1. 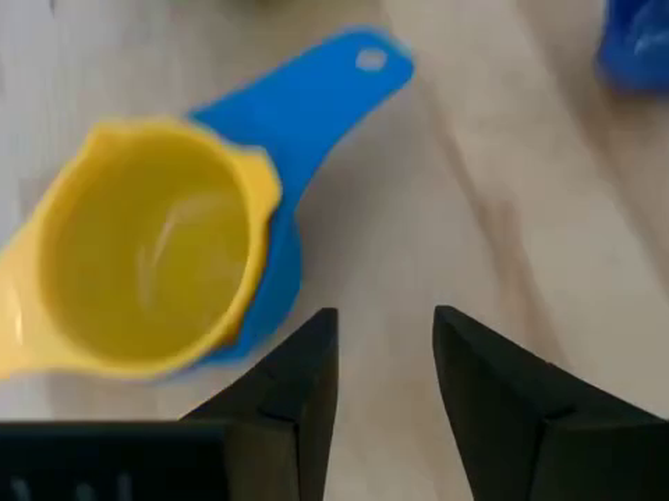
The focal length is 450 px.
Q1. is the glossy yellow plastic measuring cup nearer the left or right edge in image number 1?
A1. left

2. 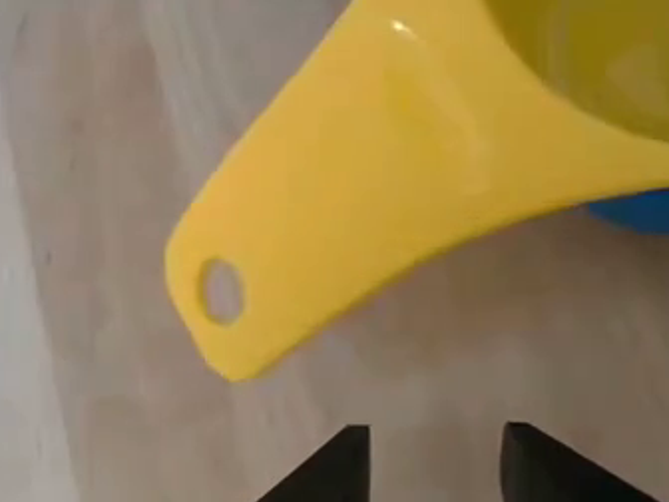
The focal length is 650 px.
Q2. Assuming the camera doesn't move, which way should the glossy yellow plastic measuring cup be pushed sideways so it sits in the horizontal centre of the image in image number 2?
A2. left

